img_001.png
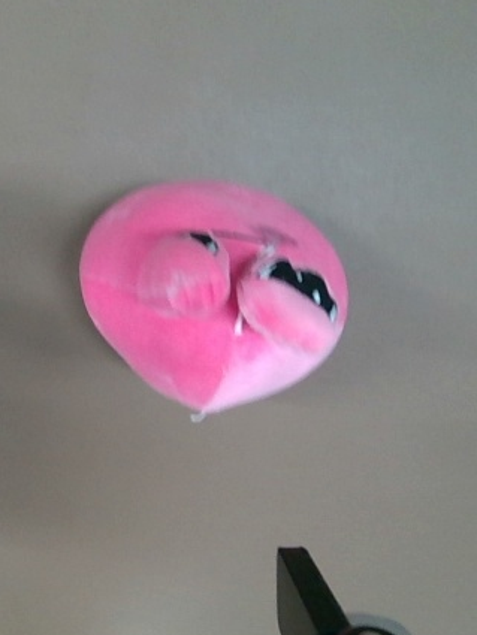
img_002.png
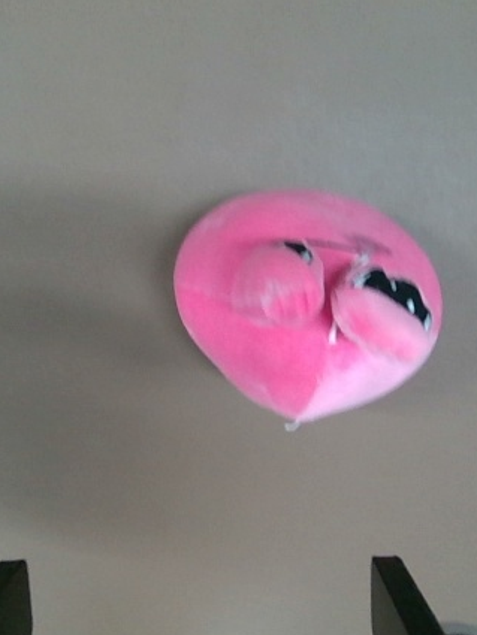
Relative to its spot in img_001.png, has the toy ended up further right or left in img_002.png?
right
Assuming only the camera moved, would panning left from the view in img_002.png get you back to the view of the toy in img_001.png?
no
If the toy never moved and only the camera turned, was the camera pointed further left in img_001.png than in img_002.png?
no
